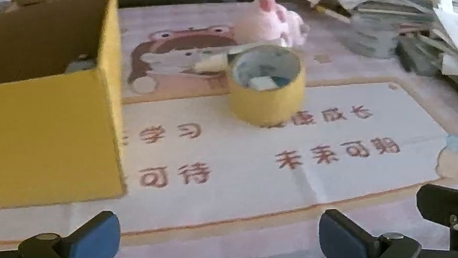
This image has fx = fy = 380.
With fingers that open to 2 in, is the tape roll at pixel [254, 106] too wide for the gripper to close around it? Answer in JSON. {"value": true}
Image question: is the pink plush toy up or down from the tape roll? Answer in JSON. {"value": "up"}
